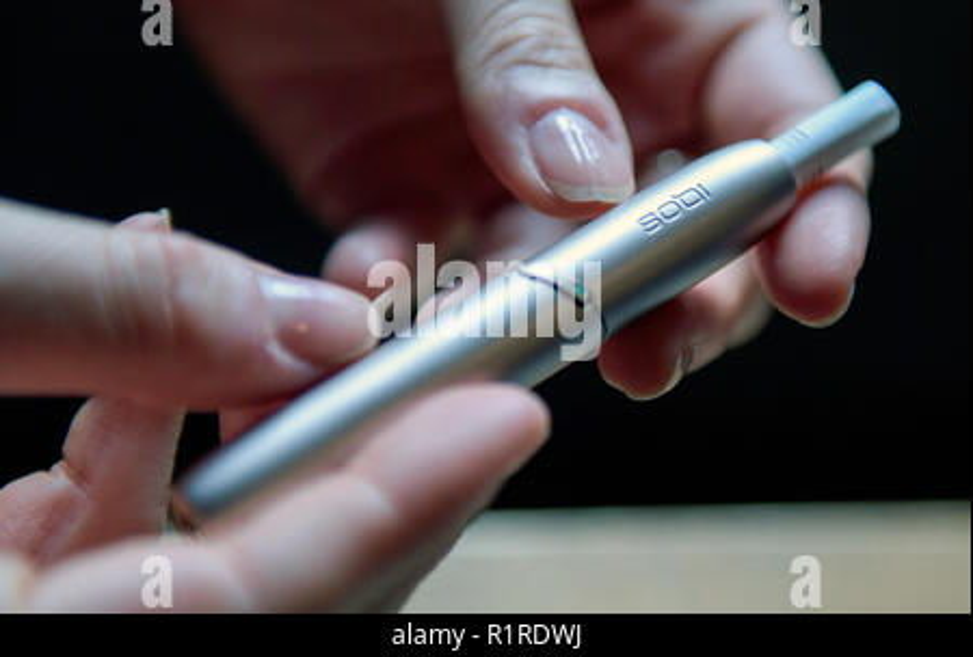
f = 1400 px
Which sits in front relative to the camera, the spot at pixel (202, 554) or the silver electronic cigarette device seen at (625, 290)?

the spot at pixel (202, 554)

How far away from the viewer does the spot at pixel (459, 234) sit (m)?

0.267 metres

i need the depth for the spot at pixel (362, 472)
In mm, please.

160 millimetres

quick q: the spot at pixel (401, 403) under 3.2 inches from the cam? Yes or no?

no

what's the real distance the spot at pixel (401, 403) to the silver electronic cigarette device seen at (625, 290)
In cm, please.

3.7 centimetres

